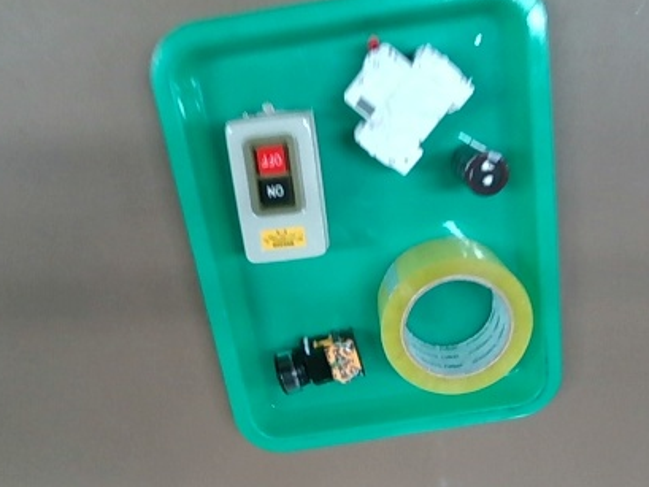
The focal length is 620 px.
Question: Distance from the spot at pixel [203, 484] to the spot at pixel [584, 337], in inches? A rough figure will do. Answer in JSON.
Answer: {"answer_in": 14}

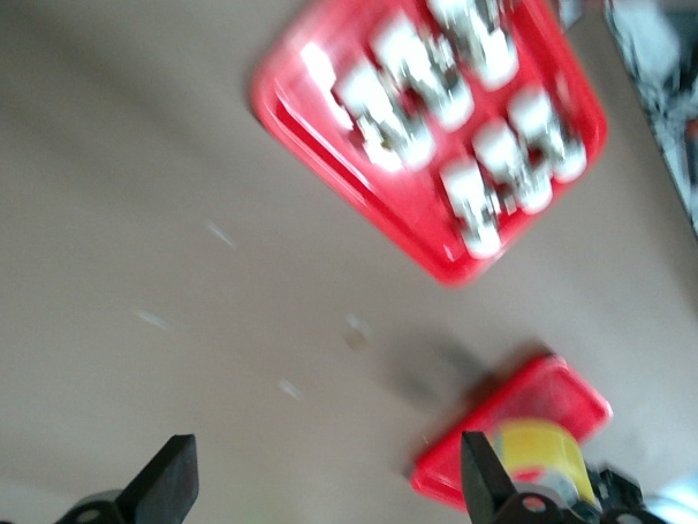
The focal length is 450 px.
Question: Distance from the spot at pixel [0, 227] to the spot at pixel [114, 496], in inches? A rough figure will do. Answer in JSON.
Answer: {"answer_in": 16}

